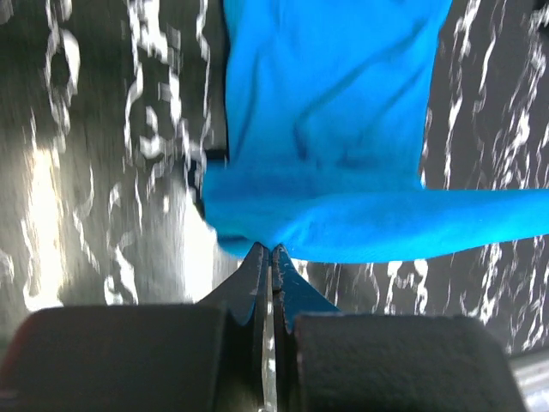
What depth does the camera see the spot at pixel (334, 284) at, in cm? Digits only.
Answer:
36.4
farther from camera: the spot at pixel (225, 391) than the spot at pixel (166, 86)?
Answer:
No.
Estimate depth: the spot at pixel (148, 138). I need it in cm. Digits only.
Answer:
25.9
